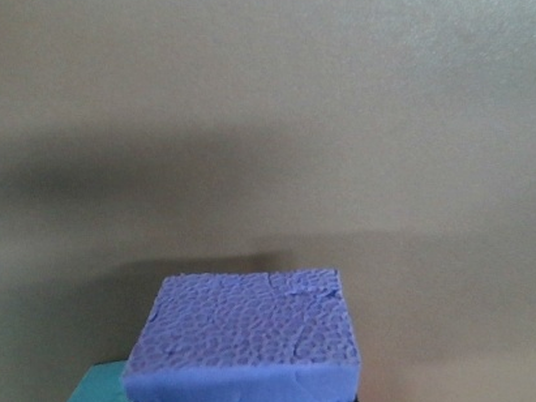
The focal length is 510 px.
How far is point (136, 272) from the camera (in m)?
0.235
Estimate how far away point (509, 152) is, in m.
0.213
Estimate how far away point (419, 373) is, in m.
0.244
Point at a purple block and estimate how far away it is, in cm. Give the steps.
Pixel: (235, 353)
Edge pixels: (128, 363), (353, 340)
Apparent size = √((353 - 128)² + (363 - 340)²) = 226 px
True size ≈ 5.7 cm
Depth = focal length · true size / apparent size = 510 · 5.7 / 226 = 12.9 cm
